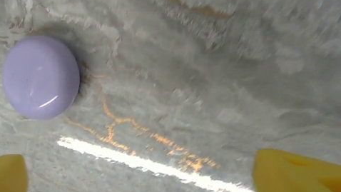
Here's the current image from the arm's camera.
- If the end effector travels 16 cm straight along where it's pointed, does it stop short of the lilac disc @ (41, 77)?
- no
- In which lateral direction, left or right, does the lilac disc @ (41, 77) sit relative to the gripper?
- left
